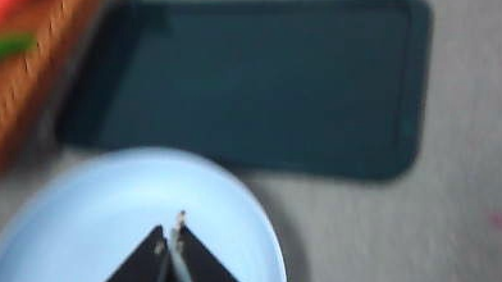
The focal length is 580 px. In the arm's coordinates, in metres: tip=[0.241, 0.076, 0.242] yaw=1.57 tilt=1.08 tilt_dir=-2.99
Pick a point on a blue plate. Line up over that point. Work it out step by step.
Blue plate: at (69, 233)
Spot straight below the gripper: below the picture
Gap right in the picture ~ -0.133 m
Gap up in the picture ~ 0.145 m
Picture right, in the arm's axes = (cos(yaw), sin(yaw)) = (cos(1.57), sin(1.57)) = (0.001, 1.000)
Picture up, in the arm's axes = (-sin(yaw), cos(yaw)) = (-1.000, 0.001)
Move = gap right * picture right + gap up * picture up = -0.133 * (0.001, 1.000) + 0.145 * (-1.000, 0.001) = (-0.145, -0.133) m
Target = tip + move = (0.241, 0.076) + (-0.145, -0.133) = (0.096, -0.057) m
Length of the move = sqrt((-0.145)**2 + (-0.133)**2) = 0.197 m
Lined up before the move (within 0.02 m)? 0.197 >= 0.02, so no
